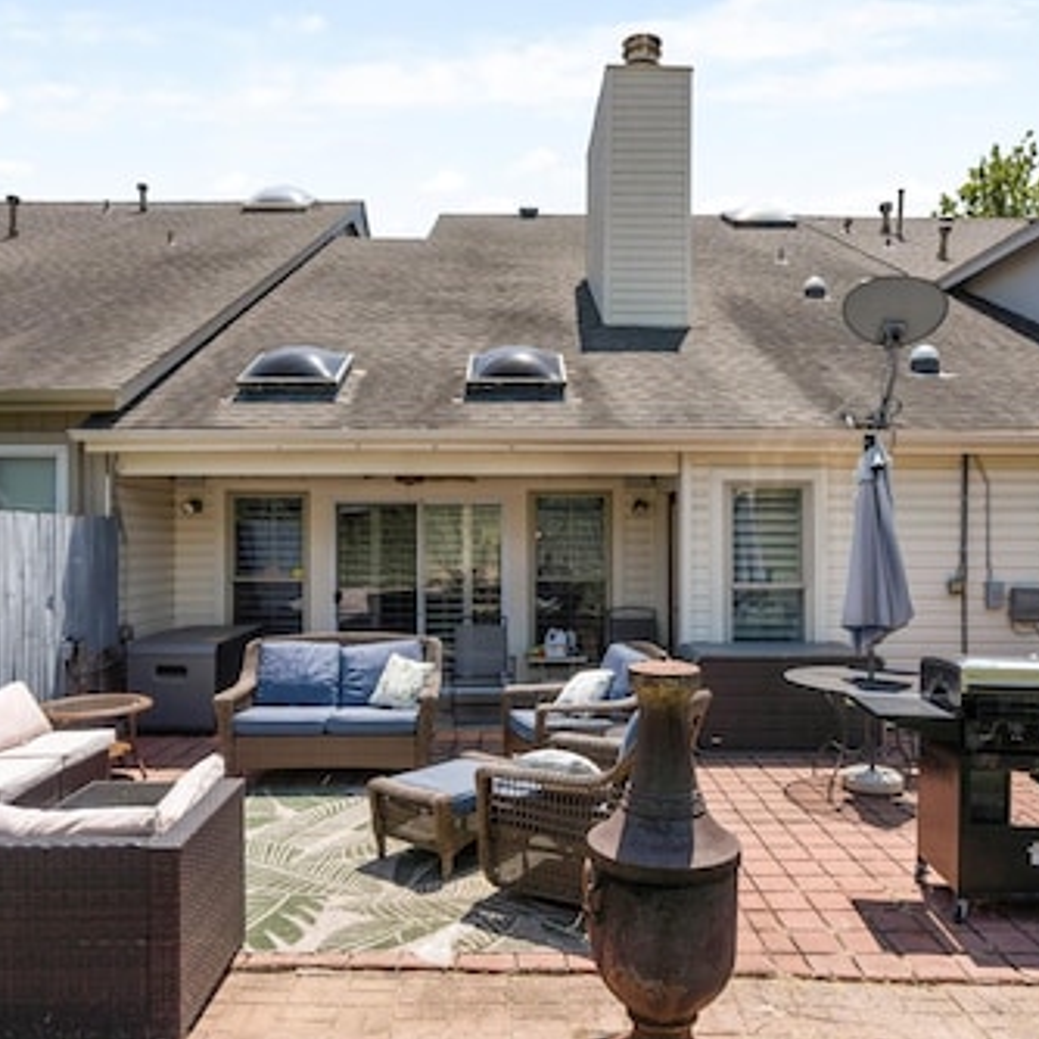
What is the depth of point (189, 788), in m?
3.846
